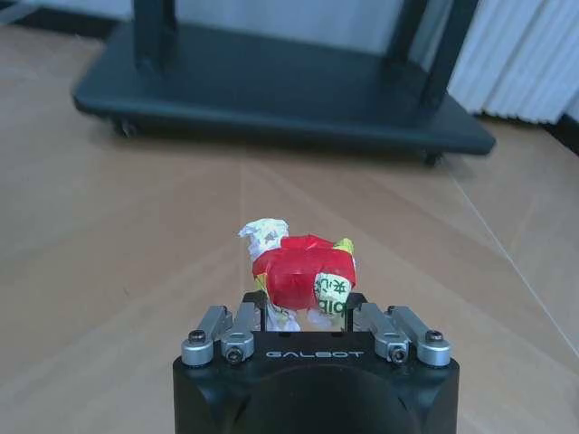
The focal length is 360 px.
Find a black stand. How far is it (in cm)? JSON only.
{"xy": [164, 72], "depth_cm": 57.7}
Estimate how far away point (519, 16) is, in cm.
73.7
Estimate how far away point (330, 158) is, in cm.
63.7
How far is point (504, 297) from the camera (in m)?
0.465
